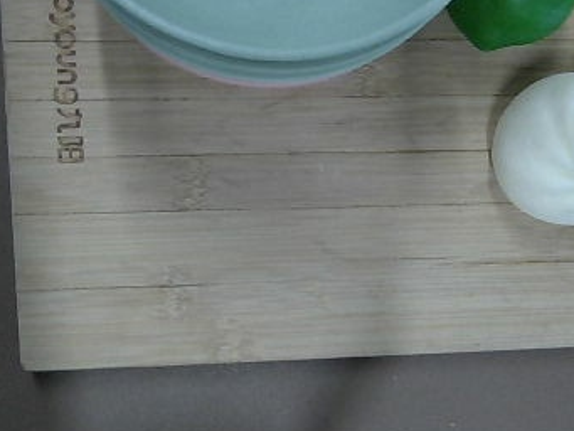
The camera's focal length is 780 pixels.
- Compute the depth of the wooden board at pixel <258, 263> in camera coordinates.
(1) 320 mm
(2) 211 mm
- (1)
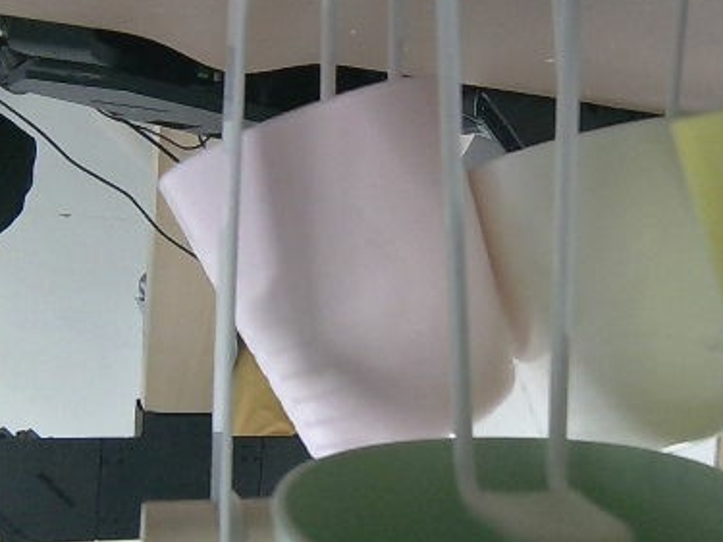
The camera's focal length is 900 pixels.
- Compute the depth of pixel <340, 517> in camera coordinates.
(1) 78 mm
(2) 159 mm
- (2)
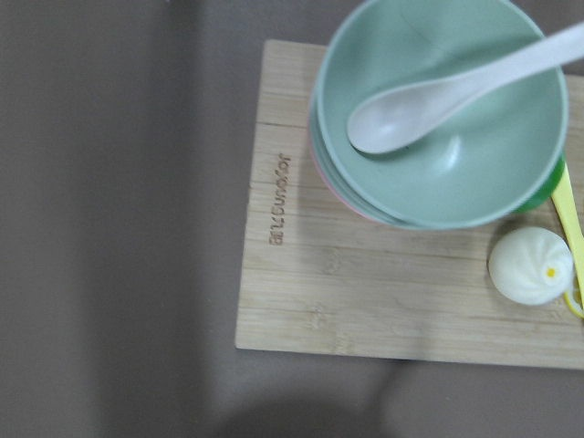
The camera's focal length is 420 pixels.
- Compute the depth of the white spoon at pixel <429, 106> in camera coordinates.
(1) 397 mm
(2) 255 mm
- (2)
